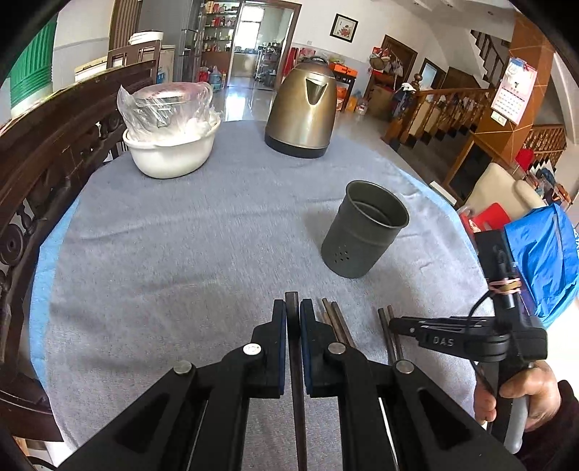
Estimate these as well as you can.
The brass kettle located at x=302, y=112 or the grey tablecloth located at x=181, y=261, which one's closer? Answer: the grey tablecloth
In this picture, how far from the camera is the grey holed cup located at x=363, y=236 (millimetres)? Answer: 220 millimetres
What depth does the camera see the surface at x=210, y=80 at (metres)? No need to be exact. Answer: 2.73 metres
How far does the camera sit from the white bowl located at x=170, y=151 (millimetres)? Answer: 279 millimetres
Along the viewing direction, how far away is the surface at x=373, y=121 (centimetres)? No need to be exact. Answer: 350 centimetres
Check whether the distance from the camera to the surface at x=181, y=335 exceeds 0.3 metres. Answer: nope
